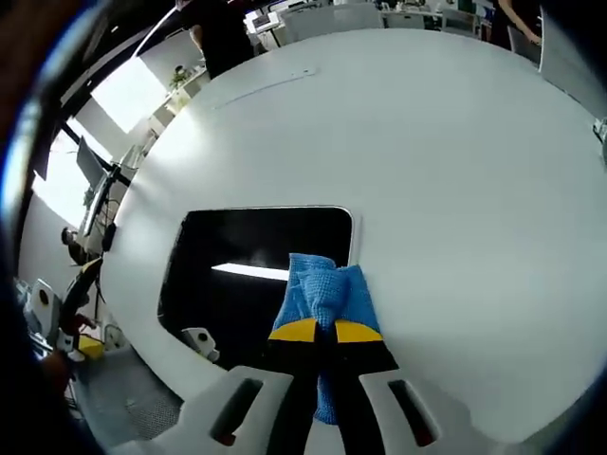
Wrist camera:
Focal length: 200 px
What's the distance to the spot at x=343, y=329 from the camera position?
90 mm

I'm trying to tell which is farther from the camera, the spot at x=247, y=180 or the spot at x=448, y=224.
the spot at x=247, y=180

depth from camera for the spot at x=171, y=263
205 mm

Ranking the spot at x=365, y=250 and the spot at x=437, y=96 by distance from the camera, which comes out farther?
the spot at x=437, y=96

